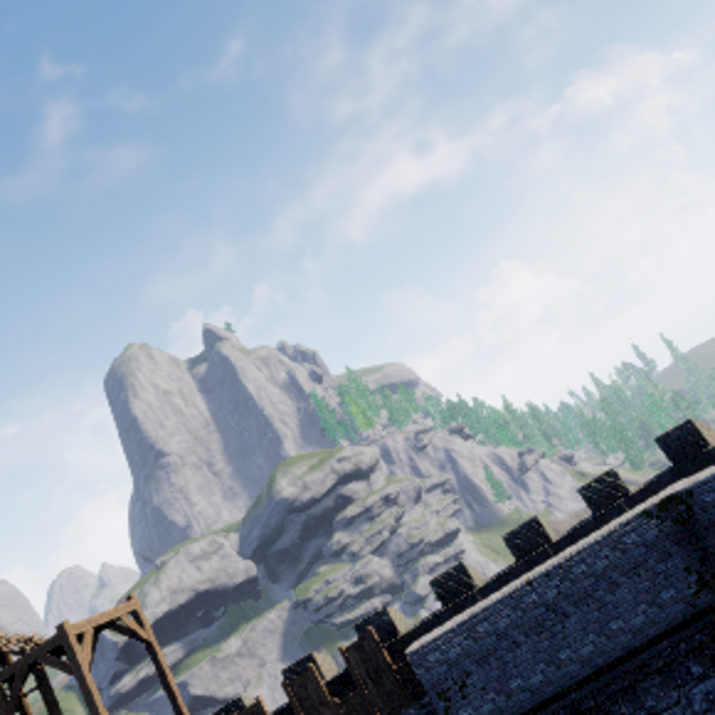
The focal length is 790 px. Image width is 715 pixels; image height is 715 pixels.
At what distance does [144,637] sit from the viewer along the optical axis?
2827 cm

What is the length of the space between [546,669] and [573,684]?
71cm

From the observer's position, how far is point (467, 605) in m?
26.6

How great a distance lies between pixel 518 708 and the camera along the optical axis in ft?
72.6

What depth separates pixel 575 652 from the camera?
21.8m

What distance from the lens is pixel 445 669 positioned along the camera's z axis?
22691 mm

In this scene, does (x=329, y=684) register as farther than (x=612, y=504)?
Yes

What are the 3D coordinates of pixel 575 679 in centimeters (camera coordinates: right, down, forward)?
(543, 785, 2174)

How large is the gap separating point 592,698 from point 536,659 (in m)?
1.59

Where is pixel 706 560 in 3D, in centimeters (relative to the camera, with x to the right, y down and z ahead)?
(859, 478, 2109)

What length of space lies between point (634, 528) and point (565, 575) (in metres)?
2.16

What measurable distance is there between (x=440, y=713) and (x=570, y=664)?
372cm

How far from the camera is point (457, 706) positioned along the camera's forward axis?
2255cm

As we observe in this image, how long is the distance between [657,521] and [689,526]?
74cm

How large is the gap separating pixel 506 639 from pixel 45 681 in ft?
50.6

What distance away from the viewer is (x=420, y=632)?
1058 inches

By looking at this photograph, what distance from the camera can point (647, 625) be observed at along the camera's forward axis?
70.2 feet

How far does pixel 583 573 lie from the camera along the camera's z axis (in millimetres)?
21853

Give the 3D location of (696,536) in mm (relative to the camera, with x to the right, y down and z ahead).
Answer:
(8404, 4199, 21115)
